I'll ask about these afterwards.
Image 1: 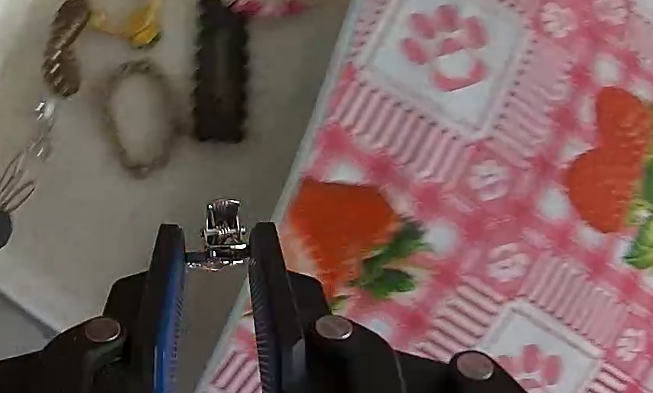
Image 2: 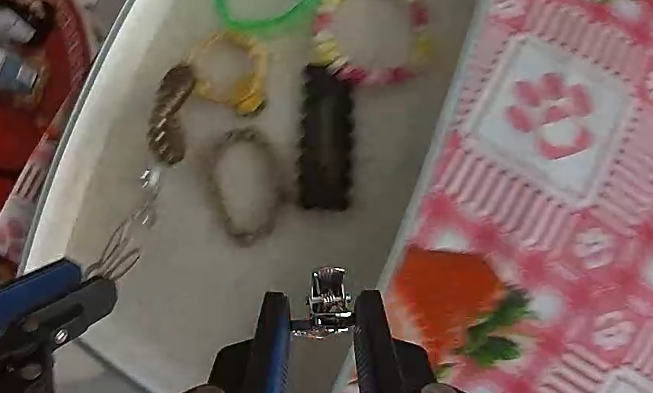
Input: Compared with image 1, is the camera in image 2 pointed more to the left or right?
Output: left
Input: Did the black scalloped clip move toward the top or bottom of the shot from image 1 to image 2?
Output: bottom
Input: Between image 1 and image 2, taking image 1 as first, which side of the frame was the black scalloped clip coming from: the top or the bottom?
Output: the top
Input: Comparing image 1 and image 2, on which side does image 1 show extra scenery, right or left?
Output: right
